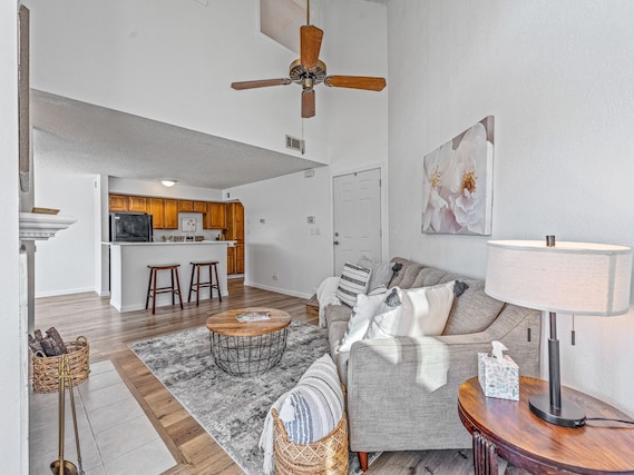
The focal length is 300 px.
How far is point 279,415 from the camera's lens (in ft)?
4.25

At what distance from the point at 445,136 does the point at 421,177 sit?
1.78ft

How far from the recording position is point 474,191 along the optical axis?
6.68 ft

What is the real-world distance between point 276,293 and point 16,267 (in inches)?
187

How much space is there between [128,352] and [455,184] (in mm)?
3278

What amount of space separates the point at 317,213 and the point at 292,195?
73cm

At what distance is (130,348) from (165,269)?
182cm

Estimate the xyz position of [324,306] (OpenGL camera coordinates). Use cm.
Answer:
(8, -74, -319)

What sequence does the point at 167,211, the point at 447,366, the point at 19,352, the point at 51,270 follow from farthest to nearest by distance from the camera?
the point at 167,211, the point at 51,270, the point at 447,366, the point at 19,352

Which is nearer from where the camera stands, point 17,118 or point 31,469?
point 17,118

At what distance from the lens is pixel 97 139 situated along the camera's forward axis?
3391 mm

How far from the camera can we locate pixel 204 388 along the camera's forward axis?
215 centimetres

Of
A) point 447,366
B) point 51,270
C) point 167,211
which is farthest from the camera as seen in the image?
point 167,211

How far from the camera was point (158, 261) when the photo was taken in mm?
4520

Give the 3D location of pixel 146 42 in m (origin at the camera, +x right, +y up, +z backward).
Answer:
(-1.67, 1.90, -2.83)

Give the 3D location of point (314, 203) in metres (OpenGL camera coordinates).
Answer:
(-0.05, 0.58, -5.01)

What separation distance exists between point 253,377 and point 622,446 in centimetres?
205

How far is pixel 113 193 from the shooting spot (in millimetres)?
5662

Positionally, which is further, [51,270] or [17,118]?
[51,270]

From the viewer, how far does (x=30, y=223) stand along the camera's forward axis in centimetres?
116

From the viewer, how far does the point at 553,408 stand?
0.99 metres

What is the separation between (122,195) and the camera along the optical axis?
5.81 metres

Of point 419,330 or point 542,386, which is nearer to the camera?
point 542,386
